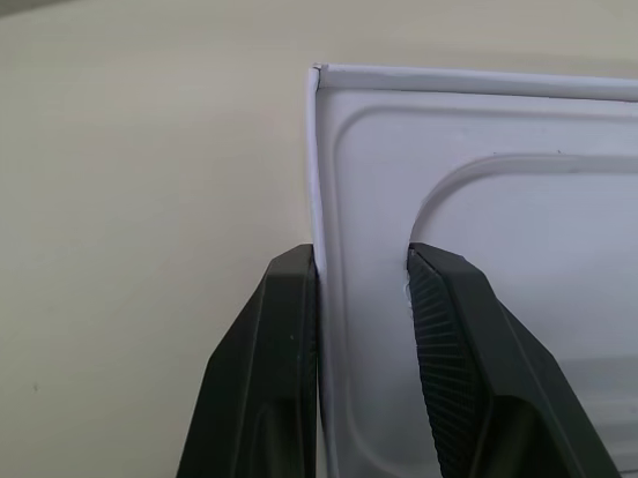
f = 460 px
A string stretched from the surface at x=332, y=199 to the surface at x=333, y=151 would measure 12mm.
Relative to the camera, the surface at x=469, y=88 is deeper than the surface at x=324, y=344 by 24mm.
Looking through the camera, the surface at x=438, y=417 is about 76mm away.
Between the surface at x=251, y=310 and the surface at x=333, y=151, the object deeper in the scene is the surface at x=333, y=151.
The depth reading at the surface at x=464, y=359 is 66mm.
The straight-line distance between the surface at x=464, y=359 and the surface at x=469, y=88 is 73mm.
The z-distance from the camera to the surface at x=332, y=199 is 99mm.
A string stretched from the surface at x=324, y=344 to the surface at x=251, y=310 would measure 21mm.
